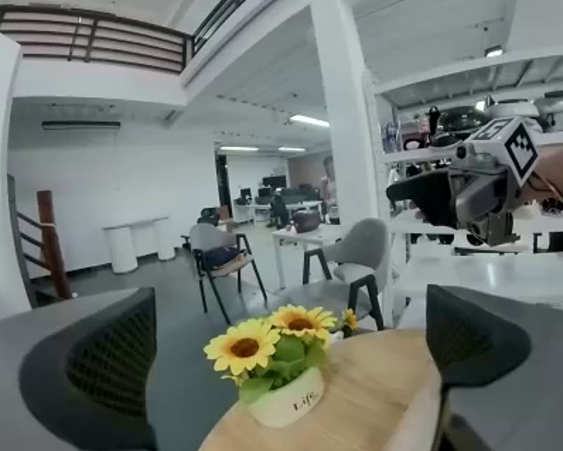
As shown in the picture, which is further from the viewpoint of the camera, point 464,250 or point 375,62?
point 375,62

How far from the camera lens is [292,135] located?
5.338 m

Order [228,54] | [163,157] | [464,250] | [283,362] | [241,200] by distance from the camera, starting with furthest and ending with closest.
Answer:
[241,200], [163,157], [228,54], [464,250], [283,362]

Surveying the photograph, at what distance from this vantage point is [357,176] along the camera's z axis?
119.2cm

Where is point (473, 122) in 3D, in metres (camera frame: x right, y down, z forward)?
(1.007, -0.502, 0.786)

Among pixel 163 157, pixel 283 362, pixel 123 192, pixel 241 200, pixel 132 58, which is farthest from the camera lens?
pixel 241 200

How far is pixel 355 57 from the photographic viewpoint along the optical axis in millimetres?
1036

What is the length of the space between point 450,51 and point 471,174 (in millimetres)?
3158

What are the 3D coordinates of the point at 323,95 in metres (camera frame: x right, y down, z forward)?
(0.727, -2.291, 3.287)

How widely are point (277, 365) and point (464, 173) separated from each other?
1.160 ft

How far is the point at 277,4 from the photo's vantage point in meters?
1.185

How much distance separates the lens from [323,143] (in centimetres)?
544.6

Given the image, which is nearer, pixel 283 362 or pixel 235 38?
pixel 283 362

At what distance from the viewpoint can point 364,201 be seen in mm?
1206

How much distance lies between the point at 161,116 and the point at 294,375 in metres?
4.413

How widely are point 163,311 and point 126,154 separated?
9.019ft

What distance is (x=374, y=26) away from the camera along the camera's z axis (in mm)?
1477

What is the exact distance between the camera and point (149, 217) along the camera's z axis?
3.546 meters

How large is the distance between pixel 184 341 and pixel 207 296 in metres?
0.727

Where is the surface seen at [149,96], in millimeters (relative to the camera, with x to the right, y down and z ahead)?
(-1798, -1622, 2281)

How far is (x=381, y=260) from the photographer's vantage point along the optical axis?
96.9 centimetres

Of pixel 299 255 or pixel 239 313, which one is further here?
pixel 299 255

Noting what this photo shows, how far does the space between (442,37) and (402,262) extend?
2570 millimetres
